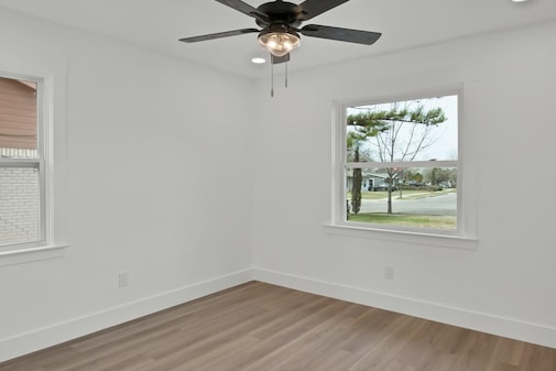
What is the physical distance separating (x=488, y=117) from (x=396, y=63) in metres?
1.00

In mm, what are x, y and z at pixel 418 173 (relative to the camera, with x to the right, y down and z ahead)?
(1384, -118, 3839)

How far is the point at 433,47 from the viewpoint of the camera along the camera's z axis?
357 centimetres

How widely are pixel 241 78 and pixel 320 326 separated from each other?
9.66 feet

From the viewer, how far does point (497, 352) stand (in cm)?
293

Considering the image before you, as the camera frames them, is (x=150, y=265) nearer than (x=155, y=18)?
No

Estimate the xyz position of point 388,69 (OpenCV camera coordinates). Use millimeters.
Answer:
(1082, -1134, 3851)

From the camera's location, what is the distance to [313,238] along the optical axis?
442cm

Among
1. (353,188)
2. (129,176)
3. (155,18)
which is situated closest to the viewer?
(155,18)

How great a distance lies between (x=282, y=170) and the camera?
465cm

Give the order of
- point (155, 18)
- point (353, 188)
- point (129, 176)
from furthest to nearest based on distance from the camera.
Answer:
point (353, 188) > point (129, 176) > point (155, 18)

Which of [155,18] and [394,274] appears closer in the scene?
[155,18]

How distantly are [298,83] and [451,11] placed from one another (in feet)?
6.37

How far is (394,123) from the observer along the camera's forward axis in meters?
4.00

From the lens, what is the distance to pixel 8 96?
298 centimetres

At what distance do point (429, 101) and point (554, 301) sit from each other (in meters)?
1.98

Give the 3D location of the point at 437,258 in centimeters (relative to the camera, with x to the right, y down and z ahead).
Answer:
(147, 67, 359)

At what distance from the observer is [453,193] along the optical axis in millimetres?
3644

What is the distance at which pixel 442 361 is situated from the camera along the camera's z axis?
2807 millimetres

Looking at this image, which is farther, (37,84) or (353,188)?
(353,188)

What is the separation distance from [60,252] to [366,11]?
298 cm

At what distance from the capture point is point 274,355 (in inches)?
115

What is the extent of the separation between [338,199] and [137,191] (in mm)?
2109
